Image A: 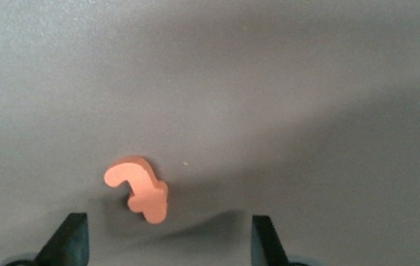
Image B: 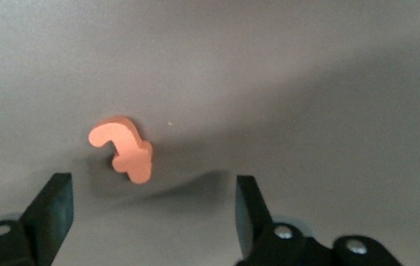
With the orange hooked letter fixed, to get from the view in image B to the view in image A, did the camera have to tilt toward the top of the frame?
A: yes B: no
A: yes
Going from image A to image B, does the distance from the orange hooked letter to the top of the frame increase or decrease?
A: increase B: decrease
B: decrease
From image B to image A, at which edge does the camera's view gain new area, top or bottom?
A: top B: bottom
A: top
